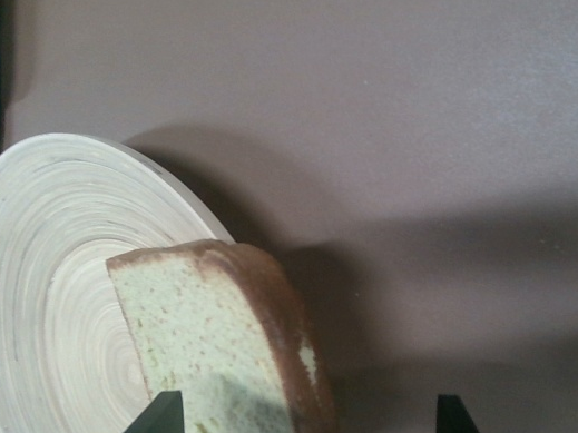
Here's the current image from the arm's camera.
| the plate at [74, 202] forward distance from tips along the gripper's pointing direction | 9 cm |
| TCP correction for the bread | left 4 cm, up 3 cm |
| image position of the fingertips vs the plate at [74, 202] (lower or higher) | lower |
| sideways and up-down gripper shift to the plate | left 14 cm, up 8 cm |
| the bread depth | 16 cm |
